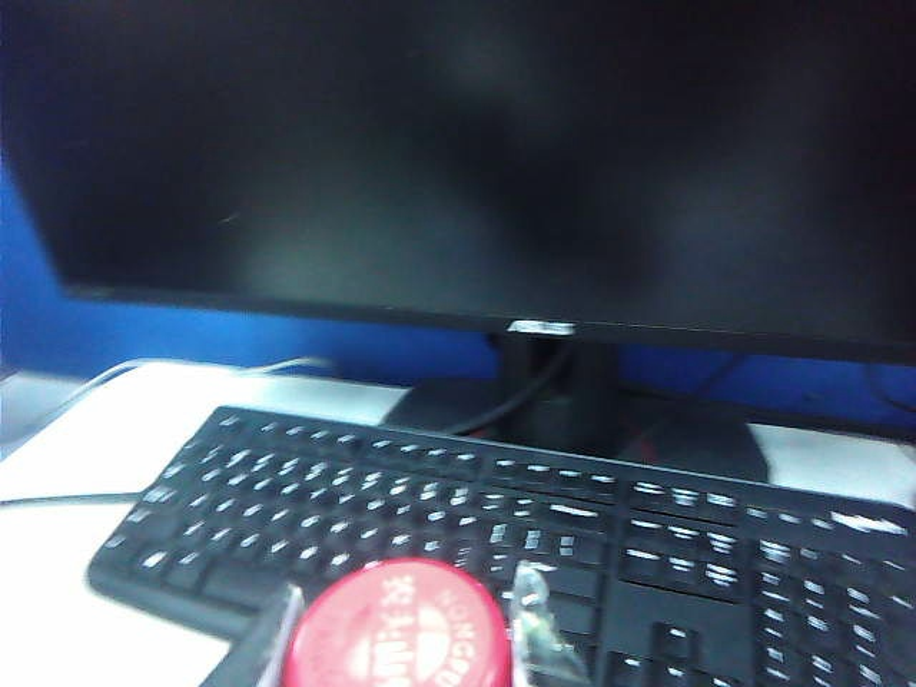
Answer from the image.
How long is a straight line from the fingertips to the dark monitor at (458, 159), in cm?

23.4 cm

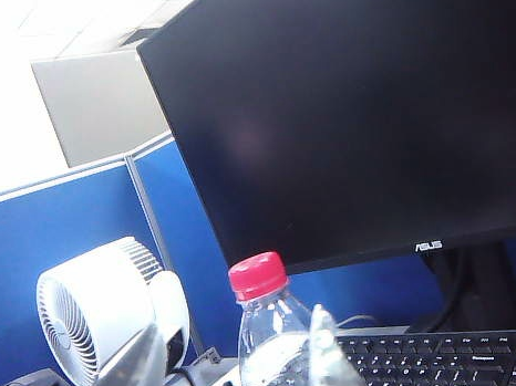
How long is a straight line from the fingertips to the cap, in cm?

17.0 cm

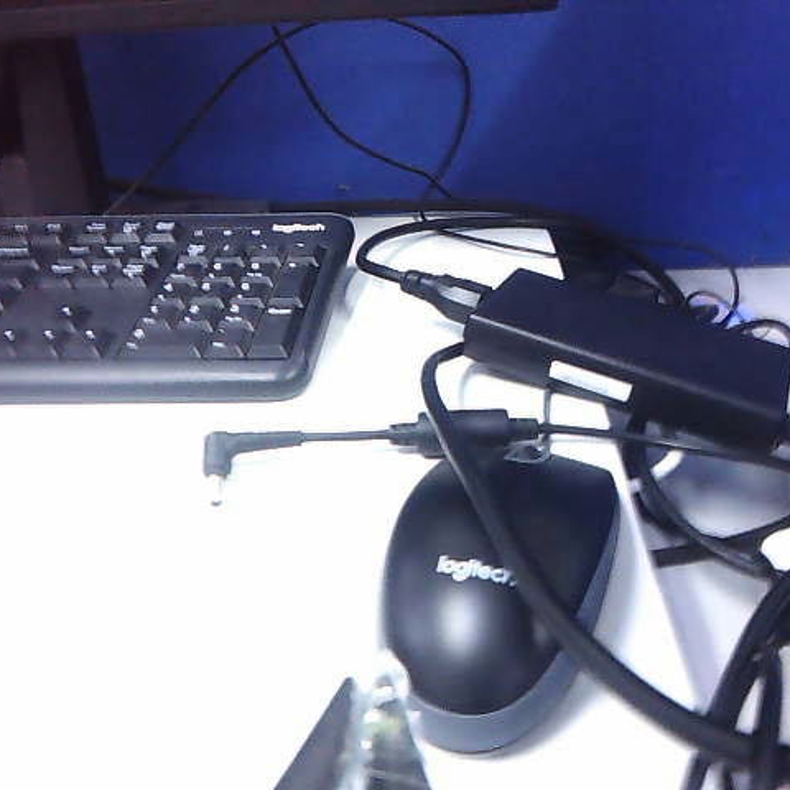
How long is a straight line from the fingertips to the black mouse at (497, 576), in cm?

8.9 cm

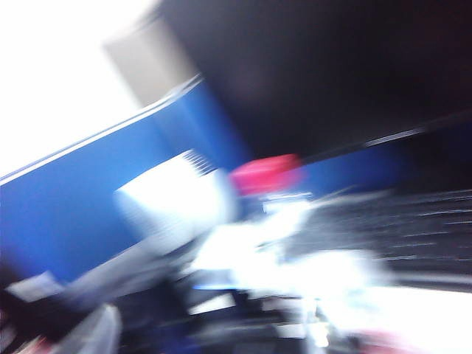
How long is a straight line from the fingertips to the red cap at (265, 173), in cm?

14.3 cm

